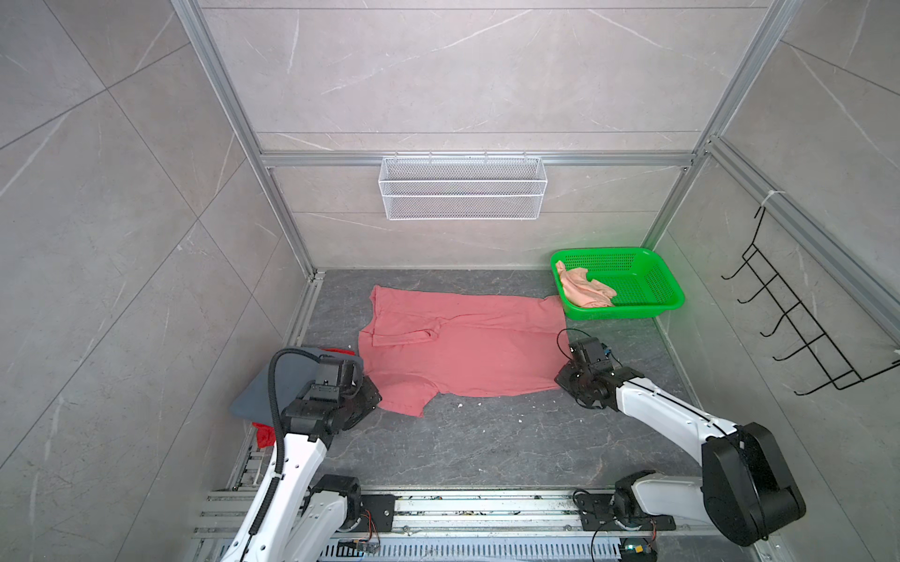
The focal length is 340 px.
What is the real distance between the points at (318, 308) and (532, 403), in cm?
73.8
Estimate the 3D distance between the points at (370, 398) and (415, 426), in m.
0.233
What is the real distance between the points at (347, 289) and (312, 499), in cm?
69.1
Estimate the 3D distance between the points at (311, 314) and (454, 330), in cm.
47.0
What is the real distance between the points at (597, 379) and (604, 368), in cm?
4.8
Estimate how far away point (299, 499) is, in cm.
47.2
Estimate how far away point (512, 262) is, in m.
1.255
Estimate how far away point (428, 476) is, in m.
0.802
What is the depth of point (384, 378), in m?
0.955
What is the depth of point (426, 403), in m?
0.902
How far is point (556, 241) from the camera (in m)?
1.177
